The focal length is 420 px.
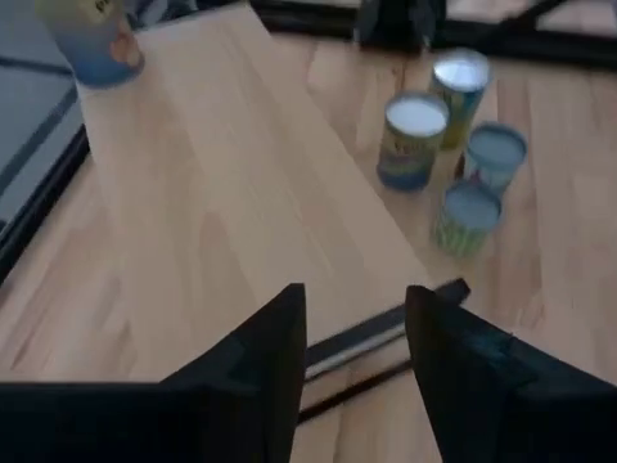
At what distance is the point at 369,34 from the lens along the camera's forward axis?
2.091 ft

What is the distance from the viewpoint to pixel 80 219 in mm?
500

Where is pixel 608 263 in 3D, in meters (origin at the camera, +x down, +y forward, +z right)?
(0.035, 0.440, 0.330)

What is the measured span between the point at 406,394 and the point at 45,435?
38.7 cm

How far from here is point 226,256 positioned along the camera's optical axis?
11.75 inches

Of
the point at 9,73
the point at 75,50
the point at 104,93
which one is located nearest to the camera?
the point at 75,50

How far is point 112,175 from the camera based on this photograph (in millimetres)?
343

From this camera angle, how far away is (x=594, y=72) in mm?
607

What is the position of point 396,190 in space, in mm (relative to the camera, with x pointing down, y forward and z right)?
(-49, 503, 107)

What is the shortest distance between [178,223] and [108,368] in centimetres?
19.0

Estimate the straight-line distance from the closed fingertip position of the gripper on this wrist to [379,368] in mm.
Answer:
310

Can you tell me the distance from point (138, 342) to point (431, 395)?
0.228 meters

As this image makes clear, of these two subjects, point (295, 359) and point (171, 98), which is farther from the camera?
point (171, 98)

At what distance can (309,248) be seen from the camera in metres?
0.299

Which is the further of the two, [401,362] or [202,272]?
[401,362]

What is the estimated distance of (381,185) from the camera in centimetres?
50.9

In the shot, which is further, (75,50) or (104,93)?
(104,93)

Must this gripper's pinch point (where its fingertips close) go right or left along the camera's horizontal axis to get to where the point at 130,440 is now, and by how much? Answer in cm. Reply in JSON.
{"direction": "left", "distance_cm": 3.0}

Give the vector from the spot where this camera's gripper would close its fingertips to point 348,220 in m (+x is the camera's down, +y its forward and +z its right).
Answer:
(-0.028, 0.201, 0.016)

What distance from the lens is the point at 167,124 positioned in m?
0.372

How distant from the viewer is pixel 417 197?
0.497m

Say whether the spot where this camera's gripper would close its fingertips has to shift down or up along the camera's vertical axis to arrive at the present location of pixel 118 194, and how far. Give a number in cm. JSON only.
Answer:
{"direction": "up", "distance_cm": 4.9}

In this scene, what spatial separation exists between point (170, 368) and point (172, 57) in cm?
31.0

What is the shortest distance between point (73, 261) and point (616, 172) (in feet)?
2.159

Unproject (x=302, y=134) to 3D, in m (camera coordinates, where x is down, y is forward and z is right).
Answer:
(-0.083, 0.359, -0.005)

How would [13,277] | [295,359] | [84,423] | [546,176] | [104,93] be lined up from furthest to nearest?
[546,176]
[13,277]
[104,93]
[295,359]
[84,423]

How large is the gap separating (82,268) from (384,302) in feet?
1.161
